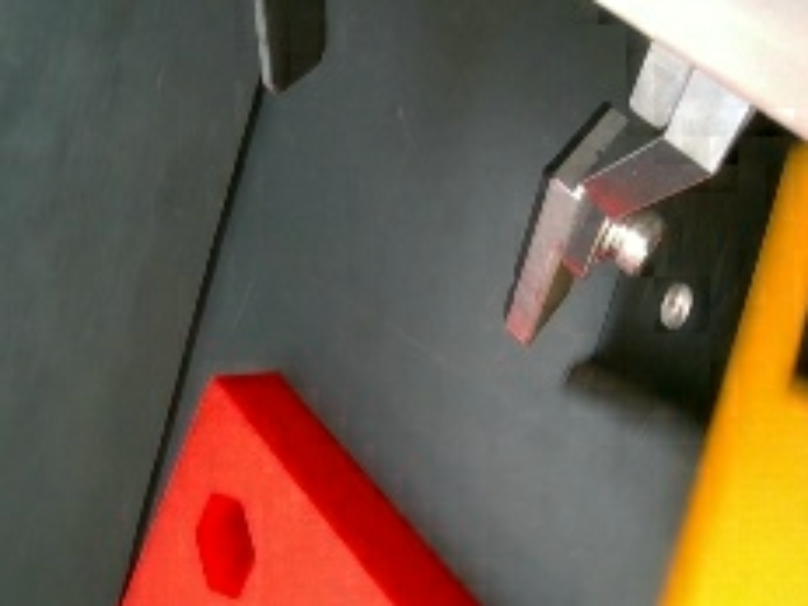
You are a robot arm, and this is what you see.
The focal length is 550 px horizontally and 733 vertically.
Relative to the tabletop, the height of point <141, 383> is 0.02 m.
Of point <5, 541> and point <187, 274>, point <187, 274> is lower.
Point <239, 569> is 0.03 m above the tabletop.
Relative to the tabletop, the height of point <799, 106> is 0.17 m.
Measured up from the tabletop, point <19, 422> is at 0.07 m.
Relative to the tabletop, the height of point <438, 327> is 0.00 m.
